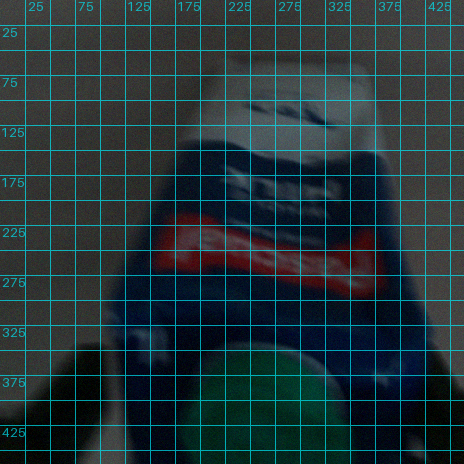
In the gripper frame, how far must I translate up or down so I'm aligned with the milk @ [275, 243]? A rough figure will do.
up: 44 mm
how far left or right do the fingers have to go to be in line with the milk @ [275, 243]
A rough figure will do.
right: 7 mm
